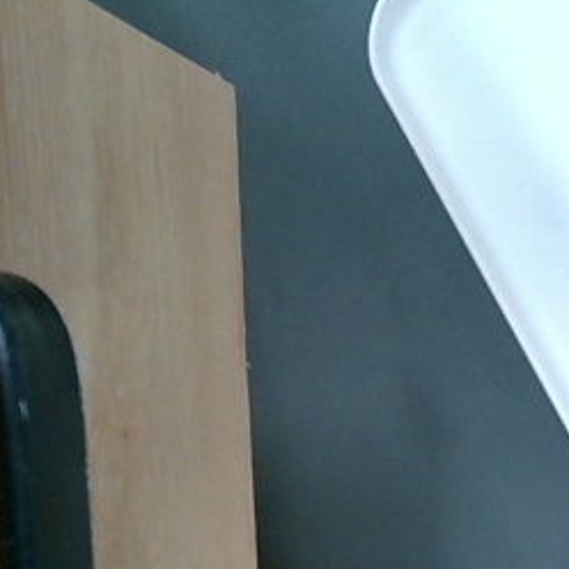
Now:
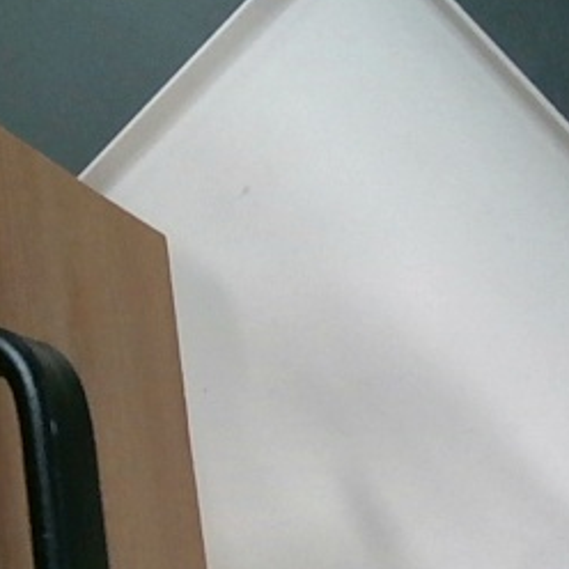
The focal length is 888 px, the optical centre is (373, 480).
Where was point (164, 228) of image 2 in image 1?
out of view
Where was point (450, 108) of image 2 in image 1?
out of view
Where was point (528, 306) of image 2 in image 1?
out of view
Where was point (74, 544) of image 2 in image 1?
moved
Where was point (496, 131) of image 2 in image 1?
out of view
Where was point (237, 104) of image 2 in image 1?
out of view
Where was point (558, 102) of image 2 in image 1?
out of view
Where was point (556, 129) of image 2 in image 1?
out of view
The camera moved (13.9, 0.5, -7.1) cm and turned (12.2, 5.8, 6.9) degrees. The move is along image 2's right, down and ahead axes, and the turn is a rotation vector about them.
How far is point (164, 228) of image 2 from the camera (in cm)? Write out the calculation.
Match in image 1: out of view, so can't triangulate
Depth by eye ≈ 45.6 cm
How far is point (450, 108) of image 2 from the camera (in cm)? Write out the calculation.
Match in image 1: out of view, so can't triangulate
Depth by eye ≈ 40.5 cm
